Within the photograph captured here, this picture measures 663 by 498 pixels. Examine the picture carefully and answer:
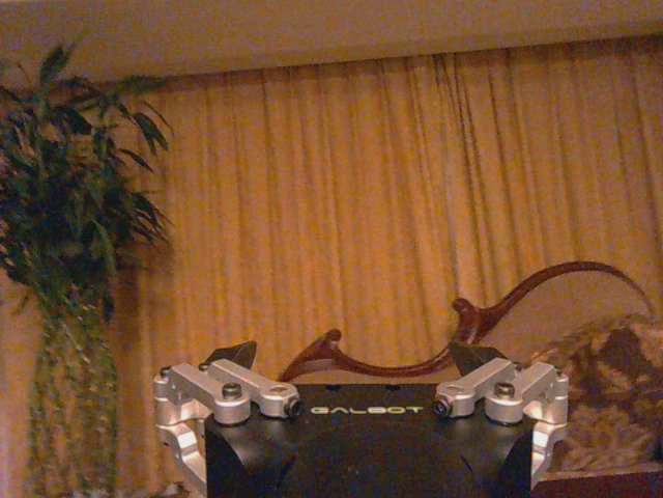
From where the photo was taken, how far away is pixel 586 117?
234.6cm

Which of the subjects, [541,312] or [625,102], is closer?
[541,312]

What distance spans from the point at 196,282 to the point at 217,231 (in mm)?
301

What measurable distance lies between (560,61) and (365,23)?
1.28 meters

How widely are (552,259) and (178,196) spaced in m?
2.12

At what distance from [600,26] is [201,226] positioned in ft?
7.83

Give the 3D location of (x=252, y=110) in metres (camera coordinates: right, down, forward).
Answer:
(-0.458, -0.811, 2.312)

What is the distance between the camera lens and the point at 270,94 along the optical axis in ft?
7.62

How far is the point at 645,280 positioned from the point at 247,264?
222.7 centimetres

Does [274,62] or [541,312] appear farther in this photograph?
[274,62]

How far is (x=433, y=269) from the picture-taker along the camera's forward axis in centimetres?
223.6

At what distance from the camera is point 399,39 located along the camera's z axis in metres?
2.09

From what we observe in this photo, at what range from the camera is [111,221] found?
5.202 feet

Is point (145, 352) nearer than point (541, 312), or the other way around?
point (541, 312)

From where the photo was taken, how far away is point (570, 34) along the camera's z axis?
7.236ft

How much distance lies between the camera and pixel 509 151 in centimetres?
232.1

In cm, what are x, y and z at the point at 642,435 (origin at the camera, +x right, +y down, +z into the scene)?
(101.7, 59.6, 132.6)

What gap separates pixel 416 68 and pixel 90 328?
2.12 m

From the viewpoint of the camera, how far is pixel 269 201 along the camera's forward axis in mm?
2270

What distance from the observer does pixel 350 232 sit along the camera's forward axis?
7.436ft

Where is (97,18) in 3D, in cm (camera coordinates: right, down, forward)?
(-97.0, -97.1, 167.1)
